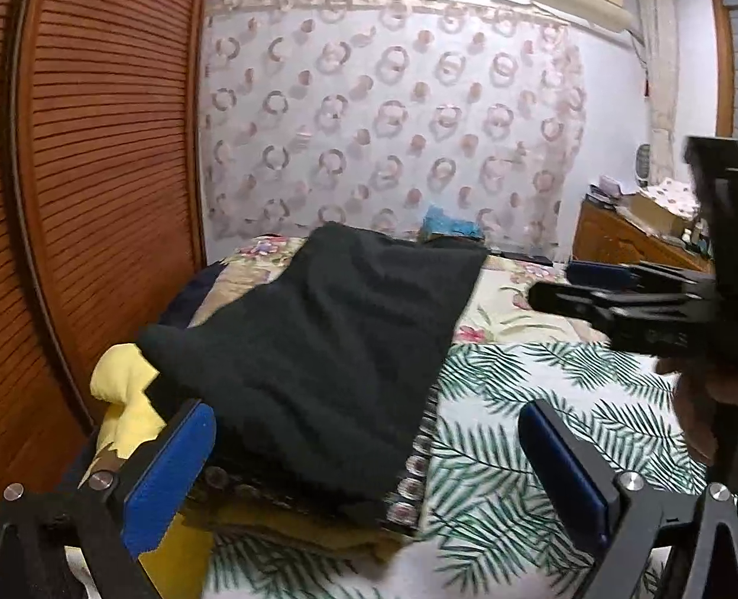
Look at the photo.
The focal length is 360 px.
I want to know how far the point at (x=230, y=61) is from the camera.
1629 mm
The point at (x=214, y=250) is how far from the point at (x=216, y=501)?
2202 mm
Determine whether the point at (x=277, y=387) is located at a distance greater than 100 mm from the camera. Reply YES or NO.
YES
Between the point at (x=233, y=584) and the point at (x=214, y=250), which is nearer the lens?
The point at (x=233, y=584)
